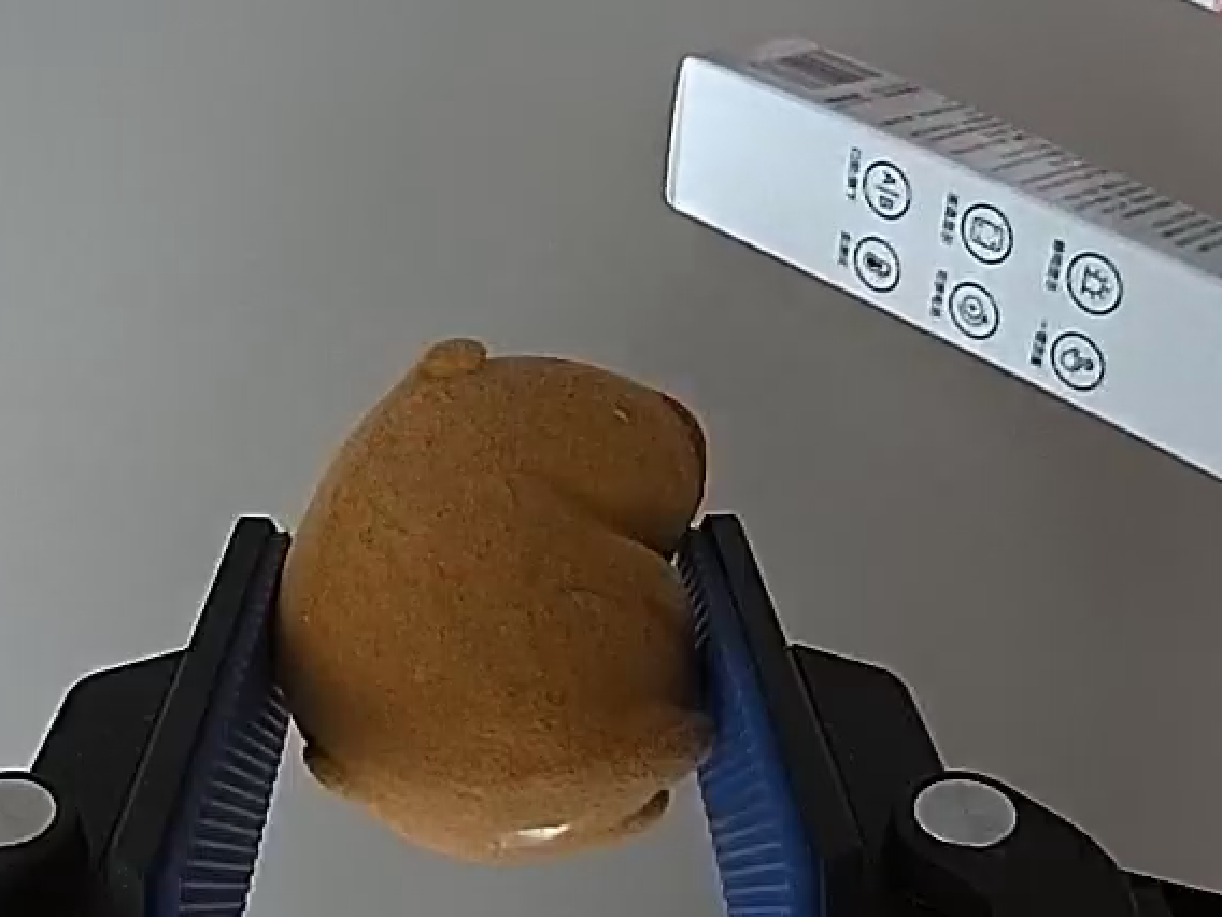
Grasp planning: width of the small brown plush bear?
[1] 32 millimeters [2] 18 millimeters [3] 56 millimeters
[1]
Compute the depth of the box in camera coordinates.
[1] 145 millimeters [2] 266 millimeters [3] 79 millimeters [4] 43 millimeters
[1]
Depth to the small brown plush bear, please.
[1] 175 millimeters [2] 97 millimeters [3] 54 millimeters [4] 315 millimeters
[2]
